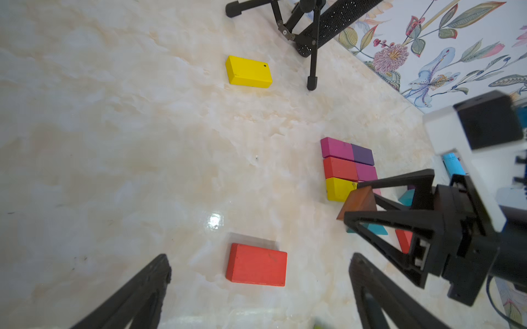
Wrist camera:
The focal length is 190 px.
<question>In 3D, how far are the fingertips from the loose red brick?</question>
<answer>3.6 inches</answer>
